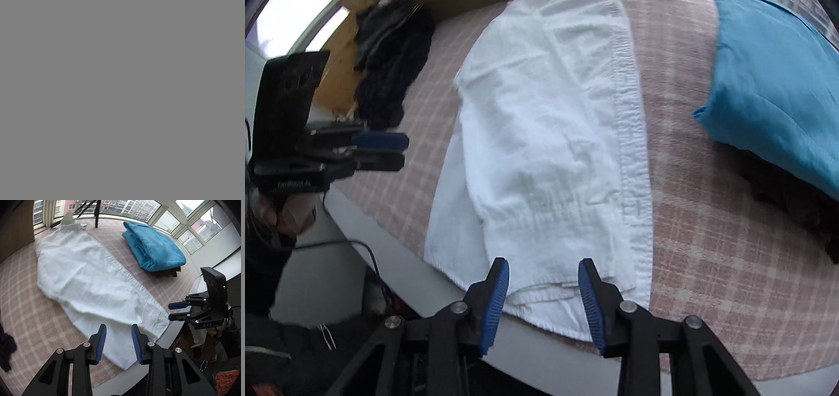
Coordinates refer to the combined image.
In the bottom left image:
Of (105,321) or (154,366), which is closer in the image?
(154,366)

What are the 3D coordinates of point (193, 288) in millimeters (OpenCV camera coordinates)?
(604, -105, 570)

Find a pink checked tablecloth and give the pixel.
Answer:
(30, 320)

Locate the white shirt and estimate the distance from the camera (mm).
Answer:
(84, 275), 233 mm

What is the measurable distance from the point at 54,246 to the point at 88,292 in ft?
0.783

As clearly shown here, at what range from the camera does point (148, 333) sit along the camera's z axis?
26.4 centimetres

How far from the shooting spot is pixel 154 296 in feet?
1.086

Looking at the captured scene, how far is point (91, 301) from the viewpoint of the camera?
0.736 ft

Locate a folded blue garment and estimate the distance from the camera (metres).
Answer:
[153, 247], 0.290 metres

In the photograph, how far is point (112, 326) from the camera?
9.31 inches

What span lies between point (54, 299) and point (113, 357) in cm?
21.1

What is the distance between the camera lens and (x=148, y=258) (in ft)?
1.032

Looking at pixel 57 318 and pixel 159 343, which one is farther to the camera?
pixel 159 343

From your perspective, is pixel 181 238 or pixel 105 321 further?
pixel 181 238

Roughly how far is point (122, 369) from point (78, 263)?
0.322 m

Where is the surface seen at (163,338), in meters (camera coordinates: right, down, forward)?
(0.156, 0.132, 0.286)

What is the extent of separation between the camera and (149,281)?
347 mm

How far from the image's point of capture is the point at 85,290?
0.222m

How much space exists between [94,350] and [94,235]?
1.433 feet

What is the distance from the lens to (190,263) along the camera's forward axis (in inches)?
32.96
